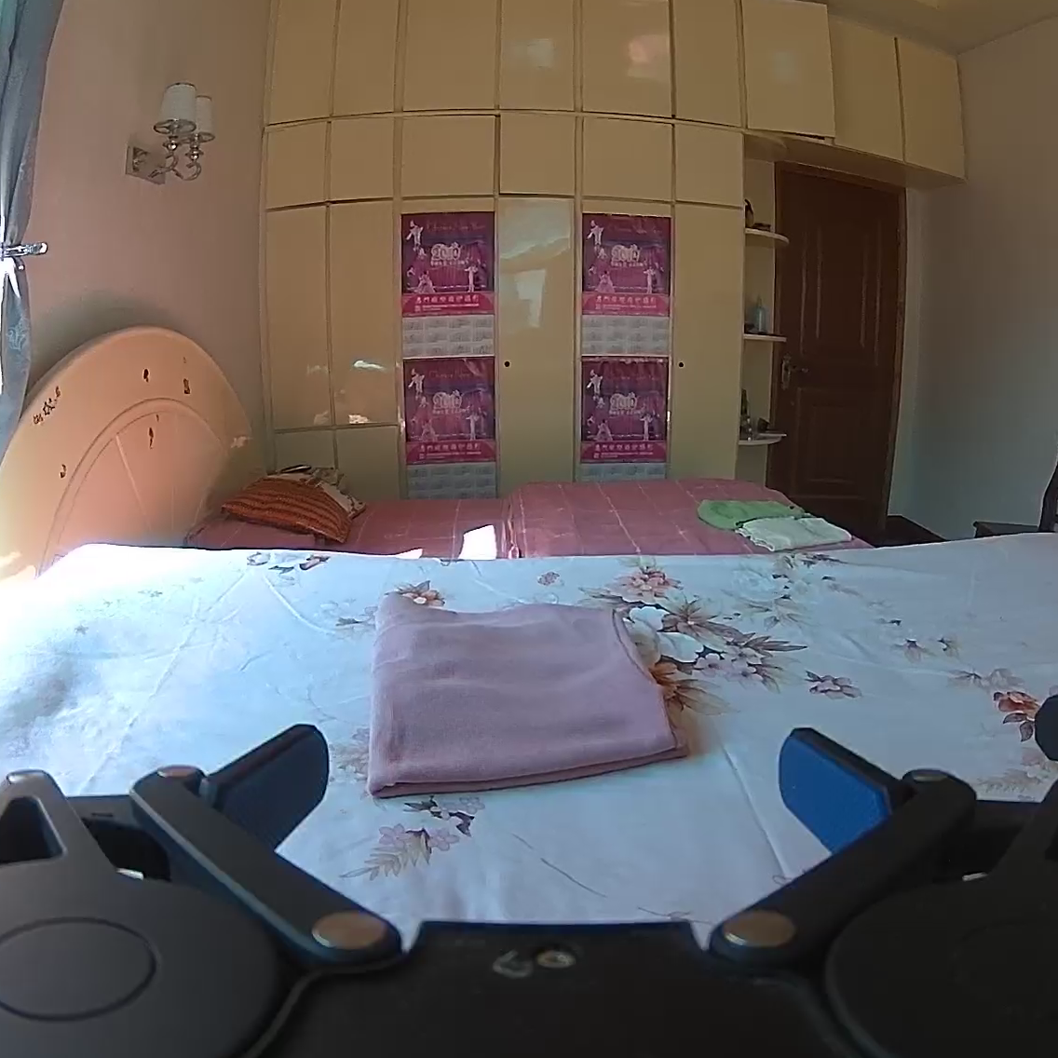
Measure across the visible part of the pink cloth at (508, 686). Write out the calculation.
Real size ≈ 23.4 cm
Opposite edges: (371, 696), (652, 677)
Size in pixels = √((652 - 371)² + (696 - 677)²) = 282 px
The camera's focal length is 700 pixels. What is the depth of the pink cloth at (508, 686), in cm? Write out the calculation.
Depth = focal length · real size / size in pixels = 700 · 23.4 / 282 = 58.1 cm
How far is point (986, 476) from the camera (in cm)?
298.8
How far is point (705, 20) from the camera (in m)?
2.336
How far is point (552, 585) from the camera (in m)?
0.868
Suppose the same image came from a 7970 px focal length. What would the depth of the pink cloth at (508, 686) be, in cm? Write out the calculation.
Depth = focal length · real size / size in pixels = 7970 · 23.4 / 282 = 661.3 cm
